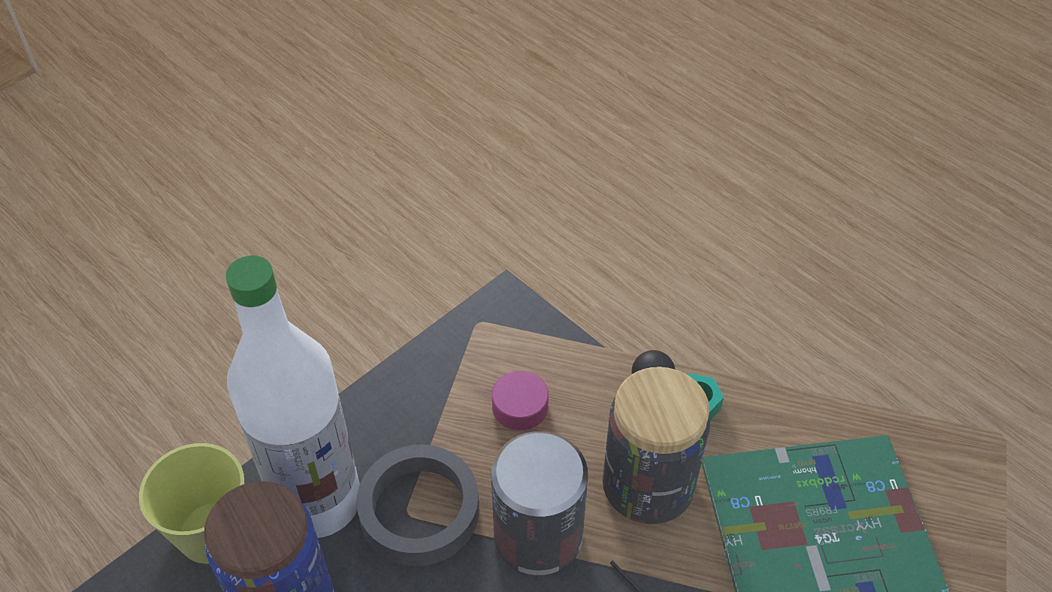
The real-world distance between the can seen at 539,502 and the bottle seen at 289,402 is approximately 0.20 m.
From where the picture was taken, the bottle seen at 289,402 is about 0.79 m away.
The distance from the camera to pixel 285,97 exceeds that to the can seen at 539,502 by 1.69 m.
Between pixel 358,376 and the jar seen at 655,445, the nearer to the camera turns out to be the jar seen at 655,445.
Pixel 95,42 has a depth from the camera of 2.65 m.
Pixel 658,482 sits 0.88 m from the camera.
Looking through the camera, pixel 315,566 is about 0.82 m away.
